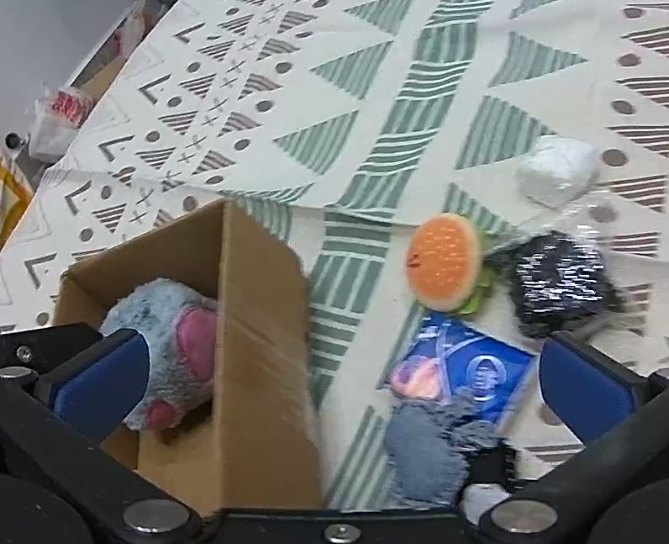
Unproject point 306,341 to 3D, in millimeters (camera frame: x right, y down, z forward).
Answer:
(-18, 44, 396)

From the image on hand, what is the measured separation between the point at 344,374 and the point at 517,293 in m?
0.123

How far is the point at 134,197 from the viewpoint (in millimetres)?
579

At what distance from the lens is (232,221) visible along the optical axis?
0.371 meters

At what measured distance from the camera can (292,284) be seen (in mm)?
407

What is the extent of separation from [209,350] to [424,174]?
0.193 meters

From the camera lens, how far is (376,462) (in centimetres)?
36.2

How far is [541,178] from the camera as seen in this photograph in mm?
379

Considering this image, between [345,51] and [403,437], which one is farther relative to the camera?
[345,51]

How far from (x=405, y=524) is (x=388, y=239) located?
378mm

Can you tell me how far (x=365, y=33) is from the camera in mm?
575

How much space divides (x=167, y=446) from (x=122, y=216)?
24.7 cm

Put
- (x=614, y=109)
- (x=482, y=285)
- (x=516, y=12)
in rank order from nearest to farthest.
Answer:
(x=482, y=285) < (x=614, y=109) < (x=516, y=12)

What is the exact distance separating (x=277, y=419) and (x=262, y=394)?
0.055 ft

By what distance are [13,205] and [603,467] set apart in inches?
59.68

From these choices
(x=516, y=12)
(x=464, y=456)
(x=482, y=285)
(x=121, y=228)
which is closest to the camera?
(x=464, y=456)

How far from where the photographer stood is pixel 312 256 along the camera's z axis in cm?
46.6

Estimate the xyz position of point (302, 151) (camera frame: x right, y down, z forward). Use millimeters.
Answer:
(-28, -103, 531)

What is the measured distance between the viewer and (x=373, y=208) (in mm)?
441

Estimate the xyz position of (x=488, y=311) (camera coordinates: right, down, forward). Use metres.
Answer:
(0.094, 0.026, 0.379)

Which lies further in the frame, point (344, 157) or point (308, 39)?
point (308, 39)

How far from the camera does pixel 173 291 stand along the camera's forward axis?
411mm
